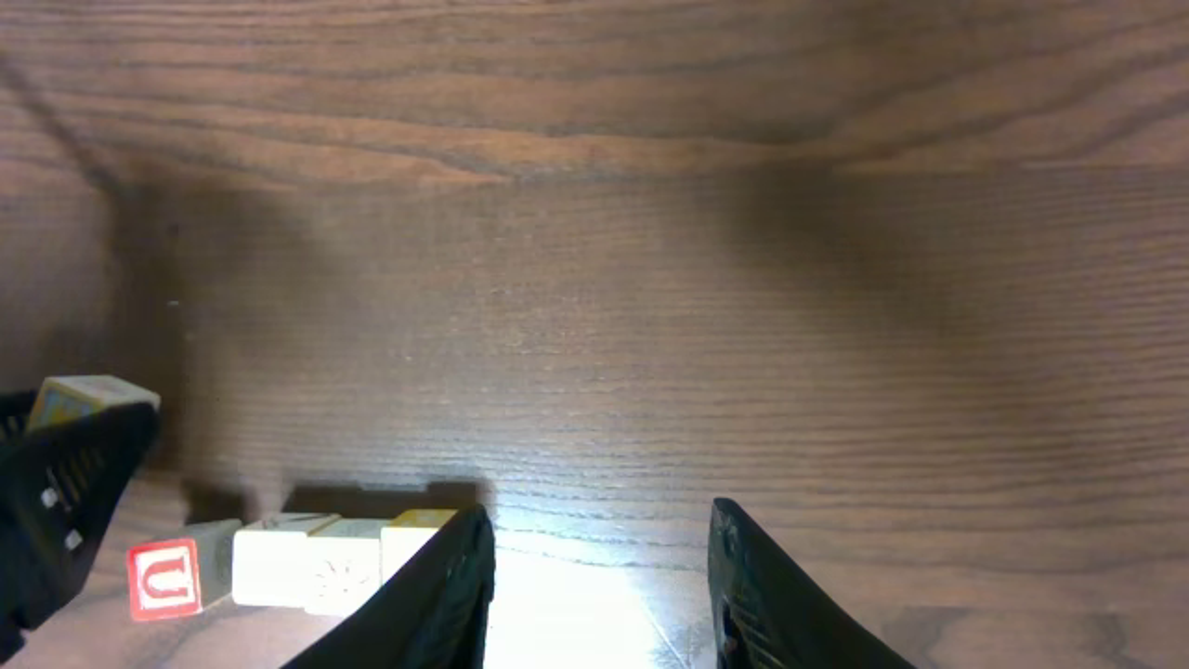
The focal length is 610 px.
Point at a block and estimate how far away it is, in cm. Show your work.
Position in the image: (179, 565)
Edge pixels: (181, 532), (190, 614)
Size in pixels = sqrt((190 - 181)^2 + (614 - 532)^2) = 82 px
Real size: about 3.3 cm
Distance from the camera = focal length * real size / size in pixels = 610 * 3.3 / 82 = 24.5 cm
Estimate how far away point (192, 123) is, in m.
0.28
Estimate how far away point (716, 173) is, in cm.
26.0
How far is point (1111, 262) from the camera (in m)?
0.24
